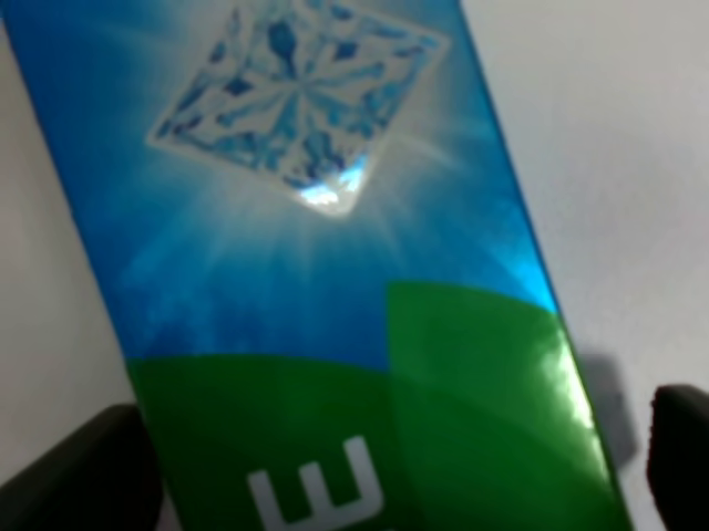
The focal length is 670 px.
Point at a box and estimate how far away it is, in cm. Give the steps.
Pixel: (320, 277)
Opposite edges: (115, 331), (522, 196)
Apparent size = √((522 - 115)² + (331 - 196)²) = 429 px
Actual size ≈ 5.3 cm
Depth = focal length · actual size / apparent size = 670 · 5.3 / 429 = 8.3 cm
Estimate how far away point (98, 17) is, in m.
0.083
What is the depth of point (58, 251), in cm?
10.1
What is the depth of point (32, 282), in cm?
10.0
